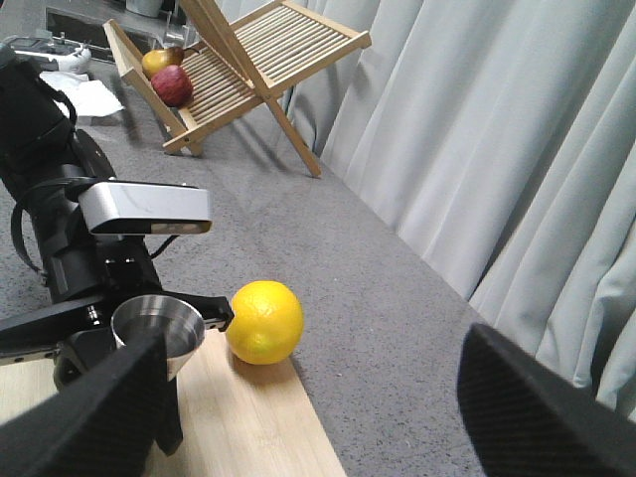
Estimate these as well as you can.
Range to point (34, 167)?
approximately 35.1cm
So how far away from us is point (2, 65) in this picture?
approximately 32.1cm
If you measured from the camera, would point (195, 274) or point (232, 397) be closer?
point (232, 397)
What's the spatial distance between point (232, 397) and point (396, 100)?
approximately 60.2cm
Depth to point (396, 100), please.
approximately 82.5cm
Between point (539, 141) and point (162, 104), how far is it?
approximately 57.9cm
